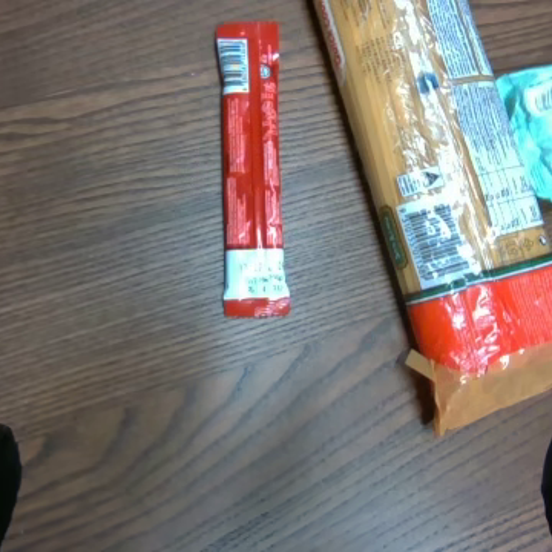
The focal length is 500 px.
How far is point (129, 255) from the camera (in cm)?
24.9
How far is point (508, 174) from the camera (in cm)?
25.1
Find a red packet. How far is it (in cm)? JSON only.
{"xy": [258, 293], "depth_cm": 25.0}
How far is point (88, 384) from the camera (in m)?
0.239
